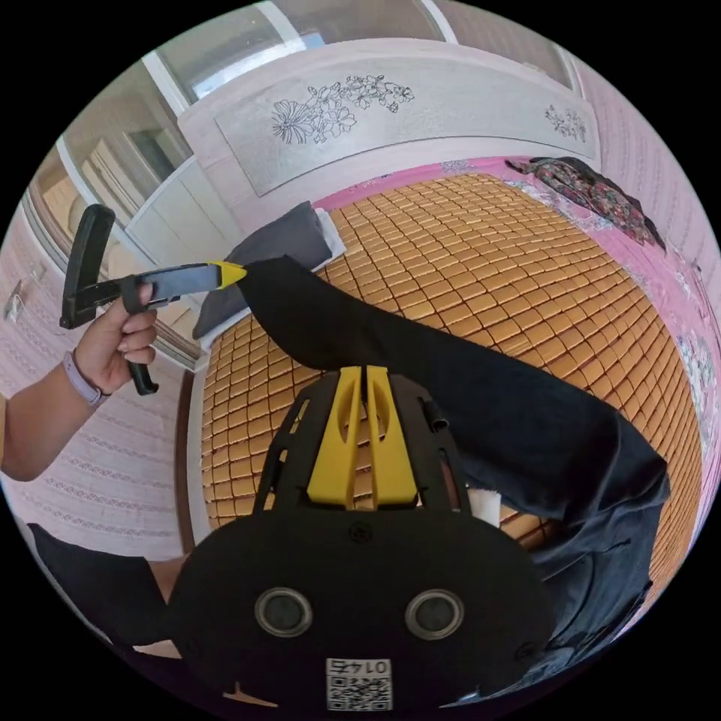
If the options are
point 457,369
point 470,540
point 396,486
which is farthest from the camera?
point 457,369

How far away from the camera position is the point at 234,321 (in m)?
0.387

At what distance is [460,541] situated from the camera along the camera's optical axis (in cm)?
4.0

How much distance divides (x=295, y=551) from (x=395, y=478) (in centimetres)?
3.7

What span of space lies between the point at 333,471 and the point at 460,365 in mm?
190

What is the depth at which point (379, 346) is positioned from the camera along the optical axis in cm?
25.0

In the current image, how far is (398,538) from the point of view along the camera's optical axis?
0.042 m

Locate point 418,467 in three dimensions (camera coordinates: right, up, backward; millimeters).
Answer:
(19, -33, -65)

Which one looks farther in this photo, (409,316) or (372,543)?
(409,316)

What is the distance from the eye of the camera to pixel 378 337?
0.834 ft

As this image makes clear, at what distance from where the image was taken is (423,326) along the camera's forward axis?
0.244 meters

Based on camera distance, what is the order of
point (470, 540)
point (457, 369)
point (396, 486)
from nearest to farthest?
point (470, 540) → point (396, 486) → point (457, 369)

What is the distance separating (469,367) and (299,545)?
0.709 ft

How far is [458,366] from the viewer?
0.211 metres

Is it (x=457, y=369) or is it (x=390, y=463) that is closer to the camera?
(x=390, y=463)

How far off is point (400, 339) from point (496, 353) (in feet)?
0.362

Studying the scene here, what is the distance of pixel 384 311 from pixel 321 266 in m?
0.195

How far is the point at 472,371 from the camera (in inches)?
8.05

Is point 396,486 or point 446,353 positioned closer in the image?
point 396,486

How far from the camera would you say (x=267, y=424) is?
25.5 centimetres

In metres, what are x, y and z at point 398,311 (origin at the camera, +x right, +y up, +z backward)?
(0.050, 0.077, -0.278)

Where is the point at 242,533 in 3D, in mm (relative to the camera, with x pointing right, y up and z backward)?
(-32, -44, -41)
